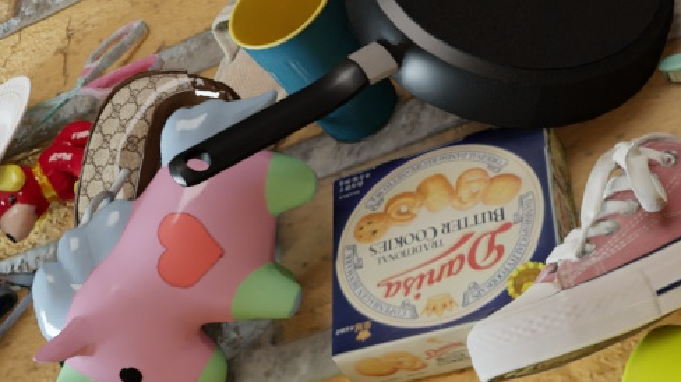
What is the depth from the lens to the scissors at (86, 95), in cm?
111.0
